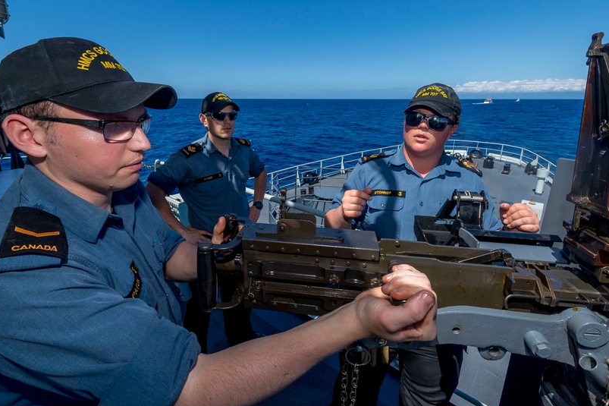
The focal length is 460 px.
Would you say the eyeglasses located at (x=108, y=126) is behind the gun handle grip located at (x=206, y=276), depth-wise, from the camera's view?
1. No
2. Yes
1. No
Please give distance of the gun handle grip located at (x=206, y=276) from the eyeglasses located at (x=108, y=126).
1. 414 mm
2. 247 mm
2. 247 mm
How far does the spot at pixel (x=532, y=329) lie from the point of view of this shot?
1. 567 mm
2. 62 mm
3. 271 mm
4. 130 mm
1. 567 mm
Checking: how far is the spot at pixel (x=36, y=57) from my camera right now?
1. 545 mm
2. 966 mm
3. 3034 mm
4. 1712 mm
1. 545 mm
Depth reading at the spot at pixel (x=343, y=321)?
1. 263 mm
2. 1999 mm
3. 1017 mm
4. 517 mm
4. 517 mm
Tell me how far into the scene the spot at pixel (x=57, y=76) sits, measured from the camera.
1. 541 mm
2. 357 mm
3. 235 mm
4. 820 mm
1. 541 mm
